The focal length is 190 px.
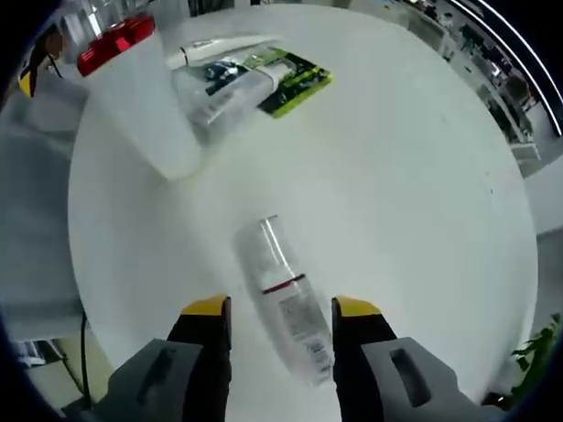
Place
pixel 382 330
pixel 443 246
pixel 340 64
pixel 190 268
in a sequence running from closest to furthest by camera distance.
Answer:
pixel 382 330
pixel 190 268
pixel 443 246
pixel 340 64

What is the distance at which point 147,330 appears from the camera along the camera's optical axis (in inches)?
4.32

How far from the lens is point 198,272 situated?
12.9 cm

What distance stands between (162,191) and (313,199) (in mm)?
127

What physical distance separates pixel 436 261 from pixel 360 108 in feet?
0.617

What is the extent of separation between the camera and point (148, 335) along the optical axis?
10.8 cm

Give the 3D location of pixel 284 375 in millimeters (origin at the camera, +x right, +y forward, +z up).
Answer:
(2, 111, -129)

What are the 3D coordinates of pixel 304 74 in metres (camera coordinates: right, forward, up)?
(0.028, 0.194, 0.168)

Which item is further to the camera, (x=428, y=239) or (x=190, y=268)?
(x=428, y=239)

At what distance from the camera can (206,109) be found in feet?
0.435

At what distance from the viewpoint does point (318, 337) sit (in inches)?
3.80

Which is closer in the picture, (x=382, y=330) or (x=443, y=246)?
(x=382, y=330)

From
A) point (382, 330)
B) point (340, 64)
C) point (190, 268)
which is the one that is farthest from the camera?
point (340, 64)

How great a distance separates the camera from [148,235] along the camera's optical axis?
132mm

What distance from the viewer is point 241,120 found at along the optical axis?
168mm

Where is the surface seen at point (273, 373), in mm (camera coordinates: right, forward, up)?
(-7, 111, -127)

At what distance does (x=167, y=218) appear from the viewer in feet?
0.451

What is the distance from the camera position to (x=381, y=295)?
135mm

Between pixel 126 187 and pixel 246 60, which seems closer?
pixel 126 187

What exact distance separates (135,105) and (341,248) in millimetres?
162

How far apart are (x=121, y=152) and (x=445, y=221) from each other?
14.41 inches

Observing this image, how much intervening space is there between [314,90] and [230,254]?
0.630ft

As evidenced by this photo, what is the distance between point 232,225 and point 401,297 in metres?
0.157
